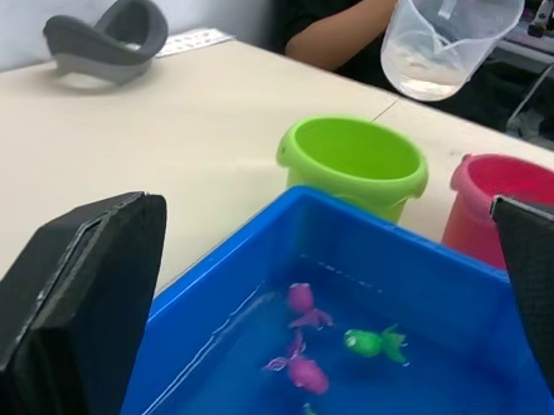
**Question:** Between point (82, 257) and point (394, 376), which is at greater depth?
**Answer:** Point (394, 376).

**Question:** Which sits closer to the camera, point (390, 410) or point (401, 115), in this frame?
**Answer:** Point (390, 410).

**Question:** Need depth of point (316, 289) from the camera. Roughly is fine.
**Answer:** Approx. 34 centimeters.

**Question:** What's the range from the camera to point (142, 318)? Roughly is fine.
**Answer:** Approx. 9 centimeters.

**Question:** Along the viewing direction, how far away is point (145, 52)? Roughly is fine.
**Answer:** Approx. 63 centimeters.

**Question:** How long would a straight line from point (394, 376) to point (142, 318) be? Roughly is fine.
**Answer:** Approx. 24 centimeters.

**Question:** distance from point (316, 289) to point (82, 257)? Roughly is fine.
**Answer:** Approx. 29 centimeters.

